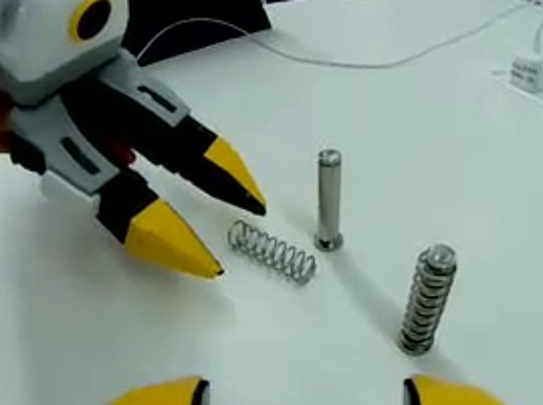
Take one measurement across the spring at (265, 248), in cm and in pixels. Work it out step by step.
True span ≈ 5.2 cm
Edge pixels: (229, 229), (313, 273)
Span in pixels = √((313 − 229)² + (273 − 229)²) = 95 px
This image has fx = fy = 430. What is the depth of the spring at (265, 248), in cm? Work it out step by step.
Depth = focal length × true span / span in pixels = 430 × 5.2 / 95 = 23.5 cm
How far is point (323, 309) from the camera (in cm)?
20.0
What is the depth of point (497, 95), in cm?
40.9
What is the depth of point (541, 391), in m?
0.152
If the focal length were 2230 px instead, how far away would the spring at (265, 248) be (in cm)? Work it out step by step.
Depth = focal length × true span / span in pixels = 2230 × 5.2 / 95 = 122.1 cm
